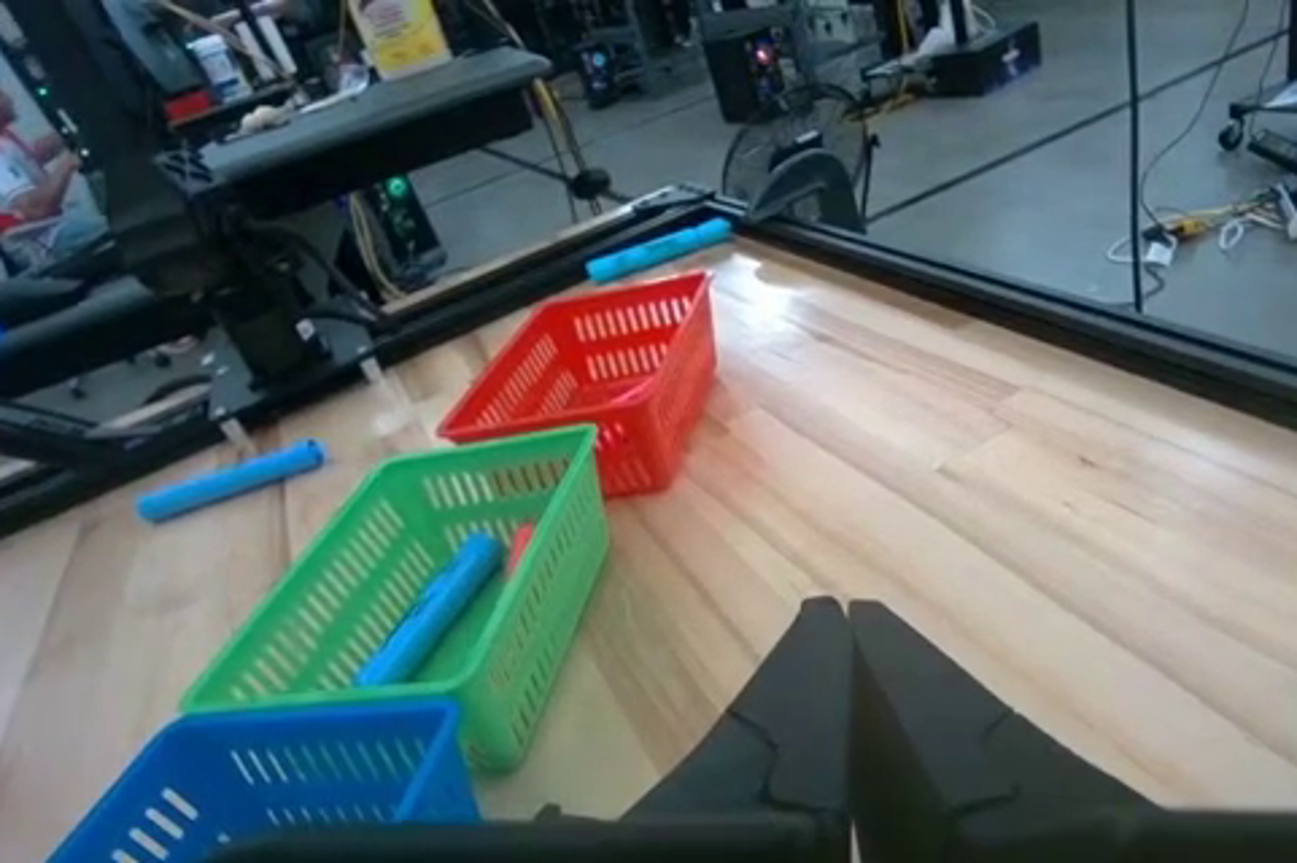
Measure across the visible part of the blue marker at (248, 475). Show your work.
Actual span ≈ 12.4 cm
Edges: (138, 513), (322, 450)
Apparent span = √((322 - 138)² + (513 - 450)²) = 194 px
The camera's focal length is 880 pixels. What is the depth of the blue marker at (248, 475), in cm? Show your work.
Depth = focal length · actual span / apparent span = 880 · 12.4 / 194 = 56.2 cm
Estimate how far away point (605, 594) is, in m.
0.375
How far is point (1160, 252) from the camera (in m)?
2.438
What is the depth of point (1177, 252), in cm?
242.3
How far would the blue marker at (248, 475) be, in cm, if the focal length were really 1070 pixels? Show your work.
Depth = focal length · actual span / apparent span = 1070 · 12.4 / 194 = 68.4 cm
